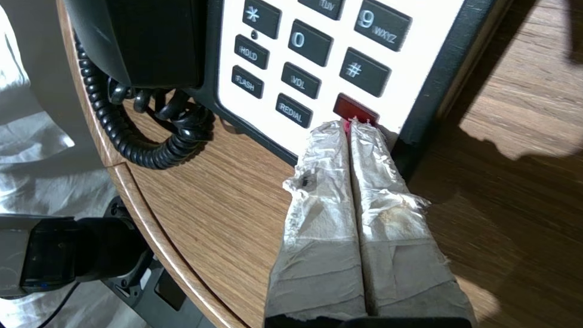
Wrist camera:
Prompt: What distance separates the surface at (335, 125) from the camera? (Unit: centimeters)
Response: That's 12.0 centimetres.

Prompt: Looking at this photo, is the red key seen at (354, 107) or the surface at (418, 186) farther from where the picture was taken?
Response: My answer is the surface at (418, 186).

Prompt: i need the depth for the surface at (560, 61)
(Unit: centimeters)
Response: It's 11.2 centimetres away.

